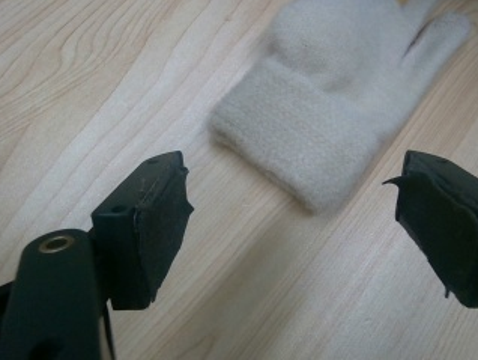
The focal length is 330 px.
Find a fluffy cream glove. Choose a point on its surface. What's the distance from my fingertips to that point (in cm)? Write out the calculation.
Where the fingertips would meet: pixel (285, 165), depth ≈ 10.8 cm
Fluffy cream glove: pixel (335, 95), depth ≈ 17.6 cm
Forward = object depth − fingertip depth = 17.6 − 10.8 = 6.8 cm
Right of the fingertips ≈ 3.0 cm
Down from the fingertips ≈ -4.1 cm
Distance = √(forward² + right² + down²) = √(6.8² + 3.0² + (-4.1)²) = 8.5 cm
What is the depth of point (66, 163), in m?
0.16
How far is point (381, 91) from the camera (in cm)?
19.2
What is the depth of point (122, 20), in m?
0.19
